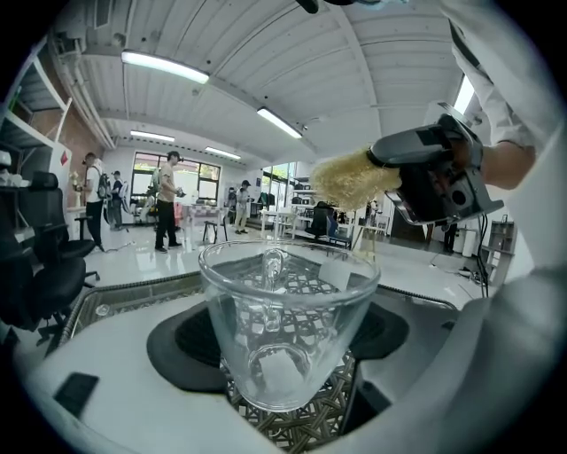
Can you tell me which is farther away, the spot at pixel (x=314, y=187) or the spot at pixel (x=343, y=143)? The spot at pixel (x=343, y=143).
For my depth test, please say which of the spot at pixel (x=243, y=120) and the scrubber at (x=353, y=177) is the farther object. The spot at pixel (x=243, y=120).
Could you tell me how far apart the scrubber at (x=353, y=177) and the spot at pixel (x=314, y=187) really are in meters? 0.03 m.
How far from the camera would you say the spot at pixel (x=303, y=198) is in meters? 3.92 m.
